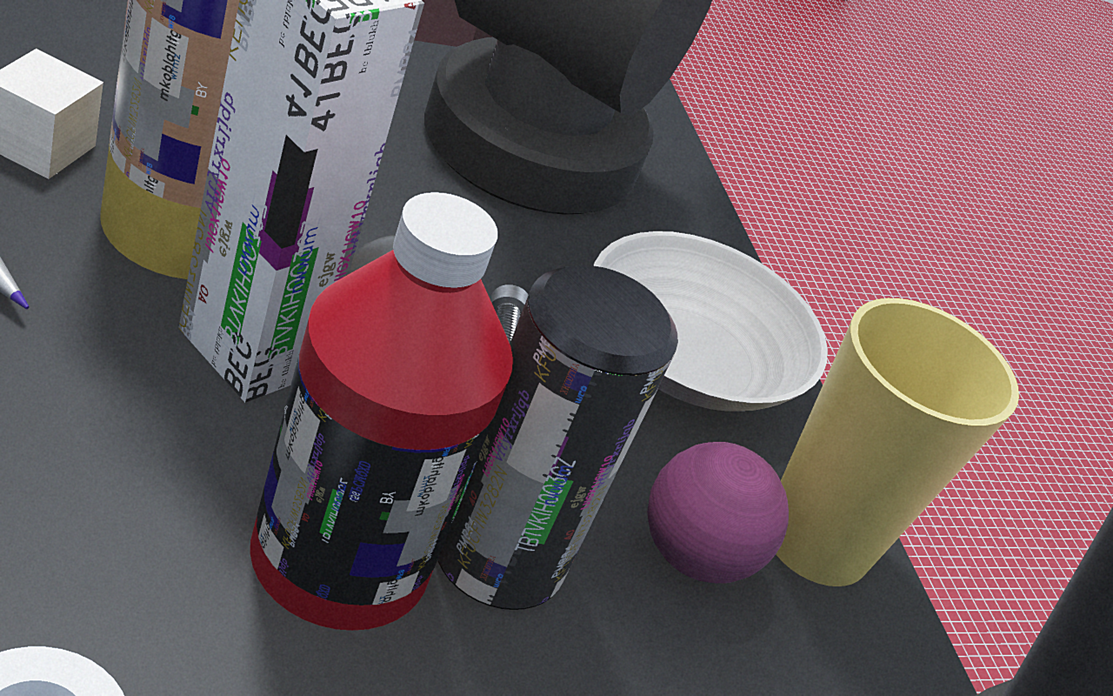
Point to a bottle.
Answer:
[383, 423]

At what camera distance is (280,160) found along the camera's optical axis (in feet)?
1.686

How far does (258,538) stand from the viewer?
515mm

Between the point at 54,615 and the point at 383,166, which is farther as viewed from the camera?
the point at 383,166

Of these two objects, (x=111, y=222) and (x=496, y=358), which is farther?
(x=111, y=222)

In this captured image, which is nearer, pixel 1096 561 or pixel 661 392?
pixel 1096 561

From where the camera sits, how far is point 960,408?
0.587 meters

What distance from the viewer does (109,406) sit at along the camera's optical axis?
55.8cm

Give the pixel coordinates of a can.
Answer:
(557, 432)

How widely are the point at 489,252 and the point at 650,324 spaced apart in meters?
0.069

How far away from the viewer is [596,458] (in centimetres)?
48.9

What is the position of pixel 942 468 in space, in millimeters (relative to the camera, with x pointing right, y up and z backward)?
(149, -47, -552)

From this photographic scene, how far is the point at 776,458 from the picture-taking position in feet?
2.163

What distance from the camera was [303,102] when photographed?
0.494 metres

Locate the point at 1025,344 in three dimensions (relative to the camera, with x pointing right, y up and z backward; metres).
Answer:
(0.765, 0.006, -2.330)

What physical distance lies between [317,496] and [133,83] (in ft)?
0.675

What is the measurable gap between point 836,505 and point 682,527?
0.221 feet

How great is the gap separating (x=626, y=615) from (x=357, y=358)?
0.179m

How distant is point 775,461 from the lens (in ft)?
2.156
